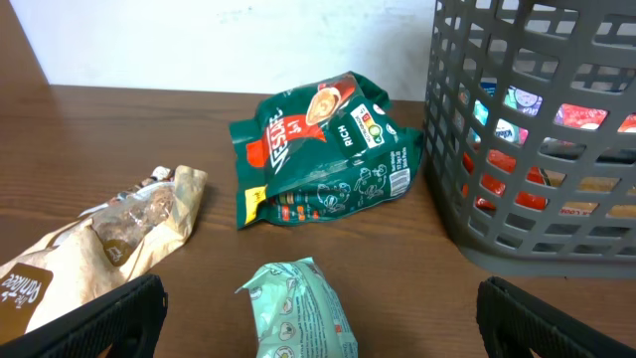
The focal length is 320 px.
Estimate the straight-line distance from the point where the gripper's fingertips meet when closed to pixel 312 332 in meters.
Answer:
0.122

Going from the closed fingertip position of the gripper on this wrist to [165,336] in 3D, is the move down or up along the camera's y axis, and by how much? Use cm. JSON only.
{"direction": "down", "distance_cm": 8.4}

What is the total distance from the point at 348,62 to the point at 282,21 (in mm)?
130

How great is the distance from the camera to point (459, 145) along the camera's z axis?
27.5 centimetres

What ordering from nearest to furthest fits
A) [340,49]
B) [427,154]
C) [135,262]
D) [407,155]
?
[135,262], [407,155], [427,154], [340,49]

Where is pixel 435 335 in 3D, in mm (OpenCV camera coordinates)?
(89, 121, 248)

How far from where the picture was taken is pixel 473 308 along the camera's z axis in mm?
266

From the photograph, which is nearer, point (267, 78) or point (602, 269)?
point (602, 269)

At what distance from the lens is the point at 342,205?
0.332m

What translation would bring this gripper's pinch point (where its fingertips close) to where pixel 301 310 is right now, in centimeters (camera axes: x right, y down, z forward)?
(-1.1, 5.3, 11.7)

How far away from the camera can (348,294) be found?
0.274 m

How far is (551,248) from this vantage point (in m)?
0.260

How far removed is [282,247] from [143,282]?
0.231 m

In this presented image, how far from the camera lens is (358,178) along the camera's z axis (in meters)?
0.314

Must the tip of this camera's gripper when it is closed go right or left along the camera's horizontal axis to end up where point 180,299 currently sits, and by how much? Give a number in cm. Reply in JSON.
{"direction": "left", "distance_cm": 11.5}

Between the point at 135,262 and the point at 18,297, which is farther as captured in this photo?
the point at 135,262

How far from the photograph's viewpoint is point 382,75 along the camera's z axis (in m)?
0.581

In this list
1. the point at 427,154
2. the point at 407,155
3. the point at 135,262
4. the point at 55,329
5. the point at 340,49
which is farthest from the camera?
the point at 340,49

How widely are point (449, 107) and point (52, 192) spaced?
1.457ft

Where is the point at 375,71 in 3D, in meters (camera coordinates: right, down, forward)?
(0.098, -0.194, 0.577)

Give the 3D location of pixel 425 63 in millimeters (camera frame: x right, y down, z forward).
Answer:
(185, -204, 563)

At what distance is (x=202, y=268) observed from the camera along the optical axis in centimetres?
29.1

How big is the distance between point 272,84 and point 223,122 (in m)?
0.141

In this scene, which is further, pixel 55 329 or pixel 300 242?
pixel 300 242

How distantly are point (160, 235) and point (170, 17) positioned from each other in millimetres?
426

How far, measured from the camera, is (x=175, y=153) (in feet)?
1.448

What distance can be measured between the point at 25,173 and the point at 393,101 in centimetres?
55.9
